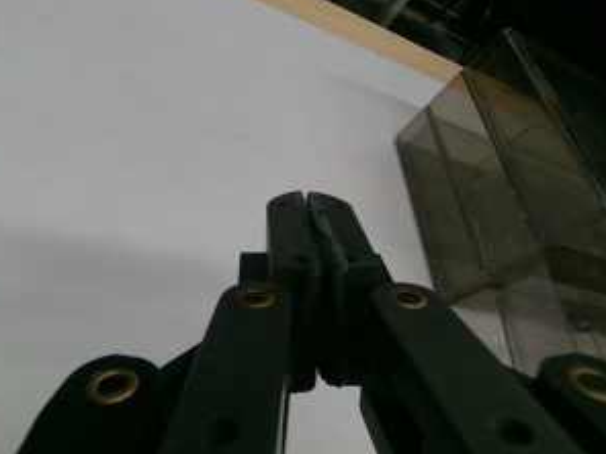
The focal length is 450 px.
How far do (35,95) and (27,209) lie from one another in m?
0.07

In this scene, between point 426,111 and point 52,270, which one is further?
point 426,111

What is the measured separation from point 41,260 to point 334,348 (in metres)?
0.14

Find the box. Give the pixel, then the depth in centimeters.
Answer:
[557, 228], 21.7 centimeters

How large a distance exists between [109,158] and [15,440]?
12.4cm

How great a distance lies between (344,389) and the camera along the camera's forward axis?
0.686ft

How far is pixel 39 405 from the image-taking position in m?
0.14

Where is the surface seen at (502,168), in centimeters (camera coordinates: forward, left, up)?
(25.3, -11.0, 3.2)

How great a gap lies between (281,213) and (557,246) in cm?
17.2

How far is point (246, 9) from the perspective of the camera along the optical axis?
1.097ft

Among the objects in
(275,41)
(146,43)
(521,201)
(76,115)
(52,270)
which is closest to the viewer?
(52,270)

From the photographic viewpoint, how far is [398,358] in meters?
0.07

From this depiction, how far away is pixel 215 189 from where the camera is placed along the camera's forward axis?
0.23 metres

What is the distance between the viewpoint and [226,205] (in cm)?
22.9

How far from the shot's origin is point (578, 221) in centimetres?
21.0

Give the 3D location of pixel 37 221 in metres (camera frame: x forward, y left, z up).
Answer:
(0.174, 0.108, 0.002)

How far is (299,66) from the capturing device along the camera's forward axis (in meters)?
0.33

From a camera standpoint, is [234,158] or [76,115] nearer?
[76,115]
